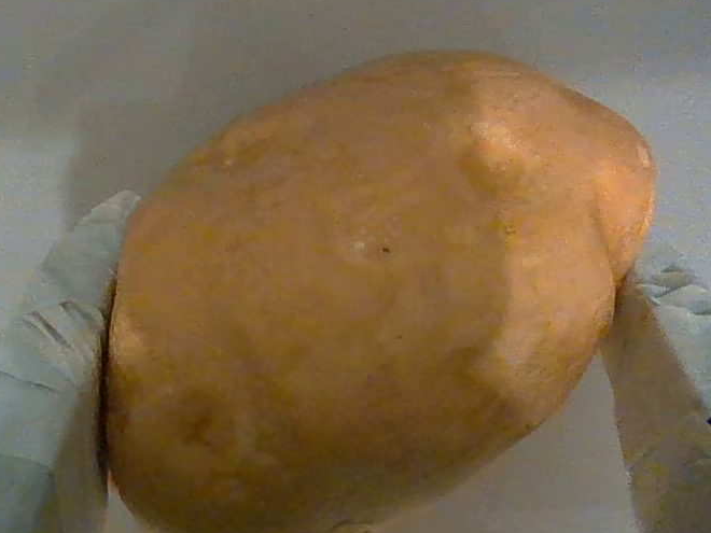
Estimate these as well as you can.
Q: please estimate depth for the spot at [304, 68]
(in centimeters) A rough figure will do.
A: 18cm.
Q: i need the depth for the spot at [445, 13]
(in centimeters) A rough figure will do.
A: 19cm.
Q: For this image, is the spot at [442, 24] less than 8cm away from the camera?
A: Nope.
Q: What distance is the spot at [614, 3] from the camera at, in centimeters? A rough figure will do.
A: 19cm.
Q: How far is the spot at [593, 68] from where the picture was taken, in centimeters? A rough figure will do.
A: 19cm.
Q: How far off is the spot at [614, 3] from the spot at [445, 13], in centimeters? A rough figure will do.
A: 5cm.
Q: What's the distance between the spot at [442, 24] and the spot at [593, 68], in centimeters? A rough figure will do.
A: 4cm.
